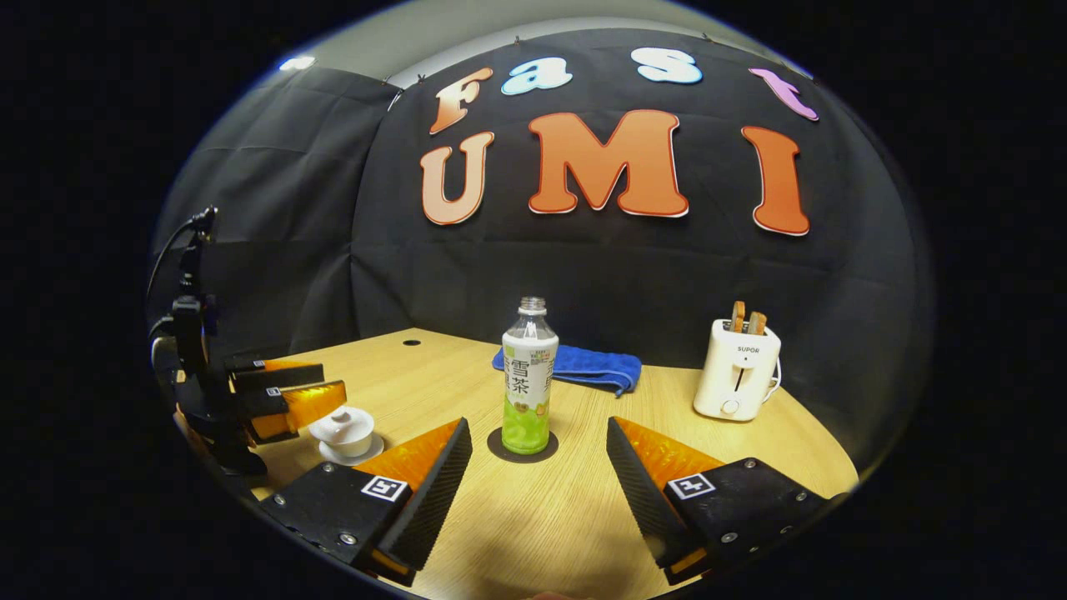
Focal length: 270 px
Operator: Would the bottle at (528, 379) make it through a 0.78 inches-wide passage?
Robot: no
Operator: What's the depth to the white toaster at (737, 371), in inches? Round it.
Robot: about 11 inches
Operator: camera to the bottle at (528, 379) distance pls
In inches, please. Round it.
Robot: about 10 inches
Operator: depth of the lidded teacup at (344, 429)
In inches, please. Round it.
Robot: about 8 inches
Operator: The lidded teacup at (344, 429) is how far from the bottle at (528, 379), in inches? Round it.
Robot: about 8 inches
